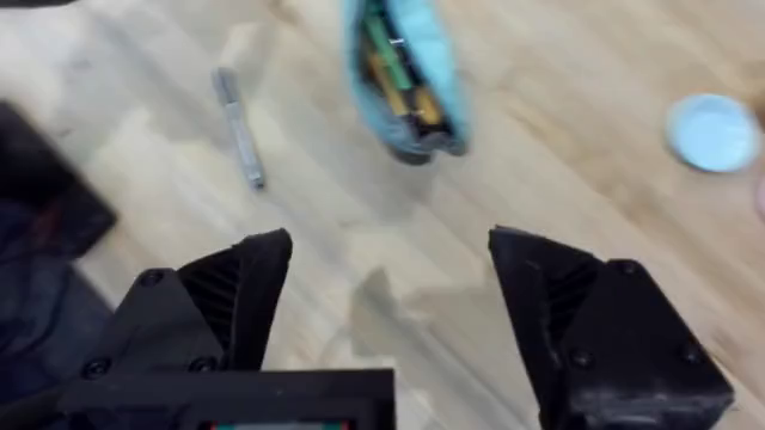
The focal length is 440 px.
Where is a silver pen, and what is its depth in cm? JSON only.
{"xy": [224, 78], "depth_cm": 48.4}
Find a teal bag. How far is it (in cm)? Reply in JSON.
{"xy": [412, 18], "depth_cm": 41.0}
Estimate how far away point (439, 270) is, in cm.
45.1
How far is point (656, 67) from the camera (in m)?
0.465
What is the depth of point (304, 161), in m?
0.474
